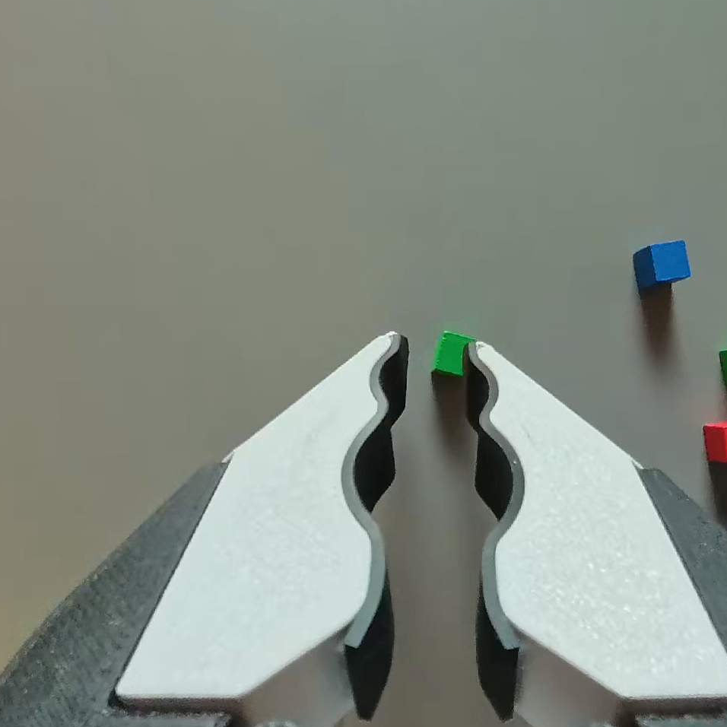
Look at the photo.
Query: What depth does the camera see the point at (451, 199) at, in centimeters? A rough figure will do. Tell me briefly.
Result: Around 17 cm.
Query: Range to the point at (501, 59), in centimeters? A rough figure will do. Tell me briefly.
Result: Close to 17 cm.
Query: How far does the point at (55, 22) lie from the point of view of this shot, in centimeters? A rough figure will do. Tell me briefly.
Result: Maybe 17 cm.
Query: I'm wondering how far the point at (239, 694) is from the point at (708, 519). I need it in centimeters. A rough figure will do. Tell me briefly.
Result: My estimate is 6 cm.
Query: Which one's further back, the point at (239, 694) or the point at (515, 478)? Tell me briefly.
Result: The farther one is the point at (515, 478).
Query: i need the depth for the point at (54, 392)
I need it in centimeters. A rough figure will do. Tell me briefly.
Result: It's about 16 cm away.
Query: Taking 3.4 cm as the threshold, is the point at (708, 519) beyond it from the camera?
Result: yes
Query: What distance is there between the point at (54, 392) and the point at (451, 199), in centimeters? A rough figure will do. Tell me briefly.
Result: Straight line: 11 cm.
